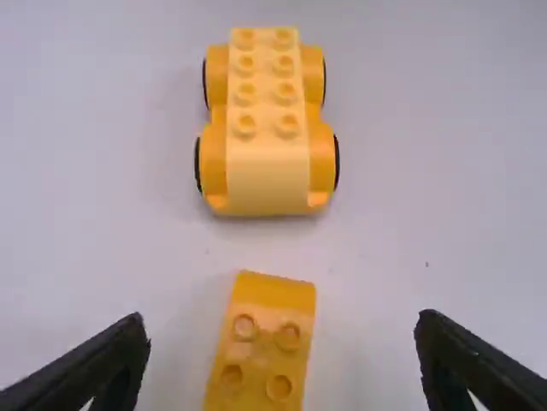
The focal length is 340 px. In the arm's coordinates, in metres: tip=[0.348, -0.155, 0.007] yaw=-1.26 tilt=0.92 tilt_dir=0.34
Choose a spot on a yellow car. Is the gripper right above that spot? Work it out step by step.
Yellow car: at (267, 159)
Going straight down, the gripper lands at: (285, 336)
Error right in the picture ≈ -0.006 m
Error up in the picture ≈ 0.063 m
Picture right, in the arm's axes = (cos(yaw), sin(yaw)) = (cos(-1.26), sin(-1.26)) = (0.306, -0.952)
Picture up, in the arm's axes = (-sin(yaw), cos(yaw)) = (0.952, 0.306)
Move = error right * picture right + error up * picture up = -0.006 * (0.306, -0.952) + 0.063 * (0.952, 0.306) = (0.058, 0.025) m
Target = tip + move = (0.348, -0.155) + (0.058, 0.025) = (0.406, -0.130) m
Distance to move = sqrt(0.058^2 + 0.025^2) = 0.063 m
Lined up (within 0.02 m)? 0.063 >= 0.02, so no
